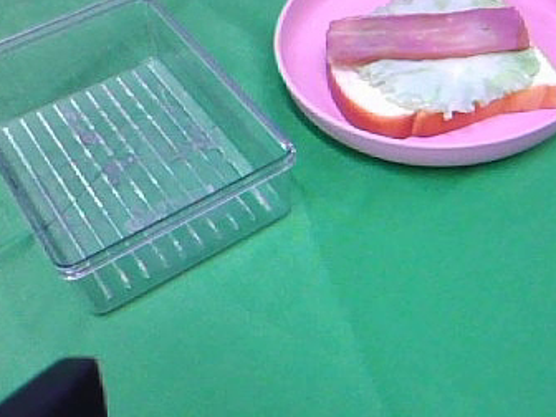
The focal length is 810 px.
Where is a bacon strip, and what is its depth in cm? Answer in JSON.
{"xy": [475, 32], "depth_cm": 51.3}
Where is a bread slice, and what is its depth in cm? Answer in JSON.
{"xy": [364, 103], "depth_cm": 48.8}
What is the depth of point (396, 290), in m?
0.427
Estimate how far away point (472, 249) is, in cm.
44.3
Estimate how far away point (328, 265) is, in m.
0.439
